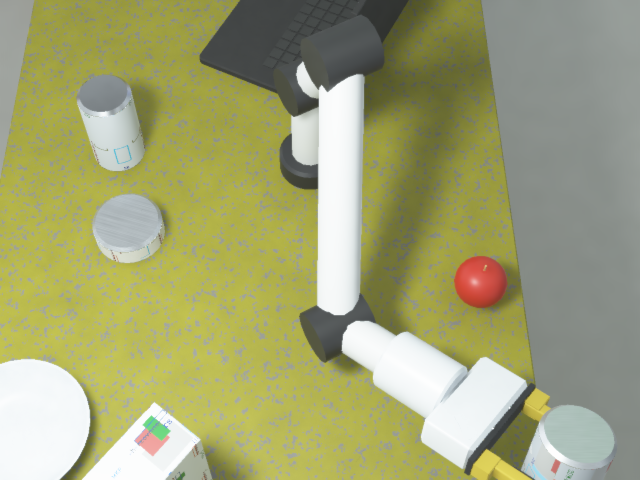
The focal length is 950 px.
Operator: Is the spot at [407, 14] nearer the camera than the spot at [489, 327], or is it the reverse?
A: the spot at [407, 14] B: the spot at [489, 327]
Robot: B
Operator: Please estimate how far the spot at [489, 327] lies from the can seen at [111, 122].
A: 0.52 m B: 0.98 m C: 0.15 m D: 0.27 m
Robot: A
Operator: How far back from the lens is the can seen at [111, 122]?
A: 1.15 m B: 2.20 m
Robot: A
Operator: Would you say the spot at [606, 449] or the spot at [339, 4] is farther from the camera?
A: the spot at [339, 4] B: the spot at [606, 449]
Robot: A
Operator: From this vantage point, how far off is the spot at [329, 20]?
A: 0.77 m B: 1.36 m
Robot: B
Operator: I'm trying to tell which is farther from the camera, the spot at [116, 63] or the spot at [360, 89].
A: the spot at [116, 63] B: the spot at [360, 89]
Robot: A
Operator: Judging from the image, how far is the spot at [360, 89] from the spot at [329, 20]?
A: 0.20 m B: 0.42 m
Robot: B
